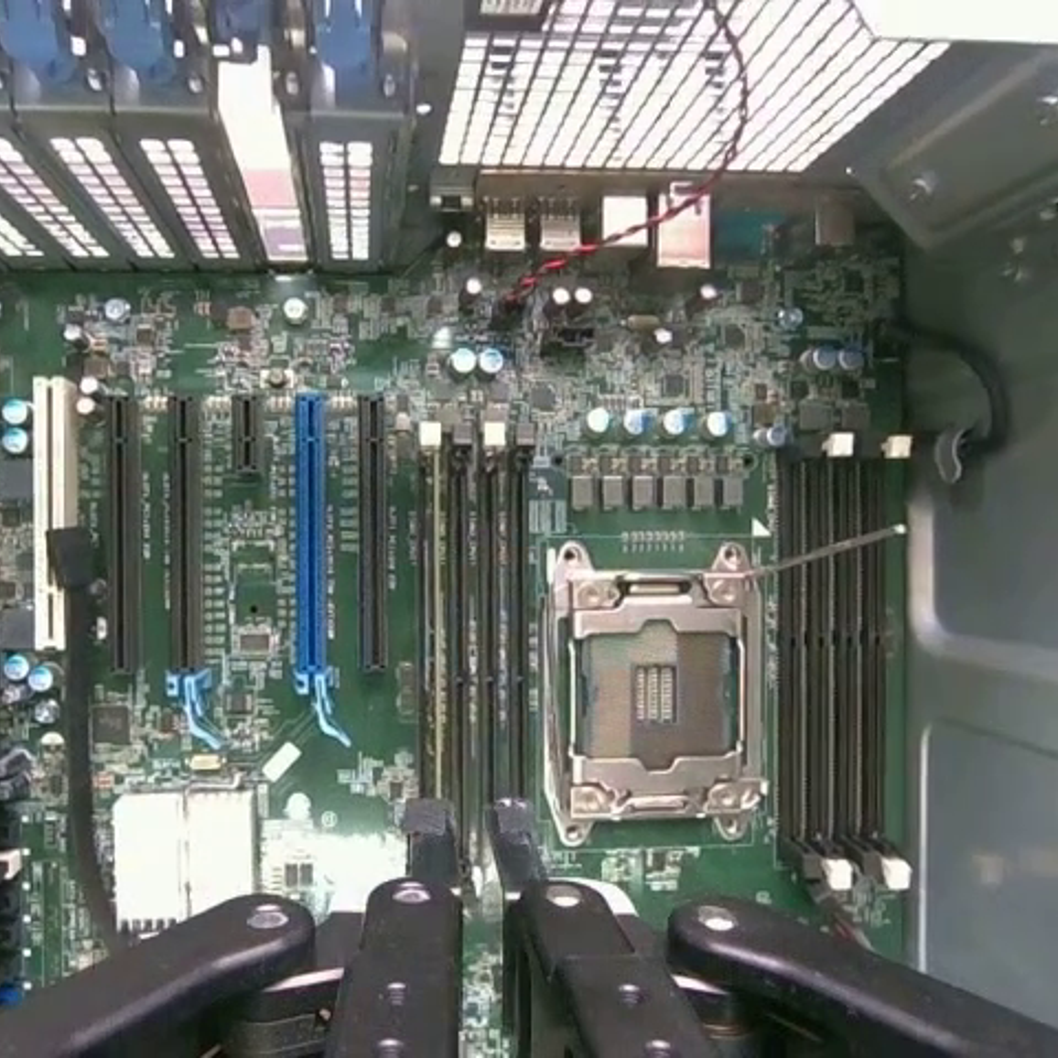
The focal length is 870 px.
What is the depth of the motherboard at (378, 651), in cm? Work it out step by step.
Physical span ≈ 30.5 cm
Edge pixels: (4, 683), (900, 608)
Span in the image = sqrt((900 - 4)^2 + (683 - 608)^2) = 899 px
Distance from the camera = focal length * physical span / span in the image = 870 * 30.5 / 899 = 29.5 cm
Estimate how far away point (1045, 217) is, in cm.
22.2
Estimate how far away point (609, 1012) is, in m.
0.08
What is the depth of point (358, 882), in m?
0.29
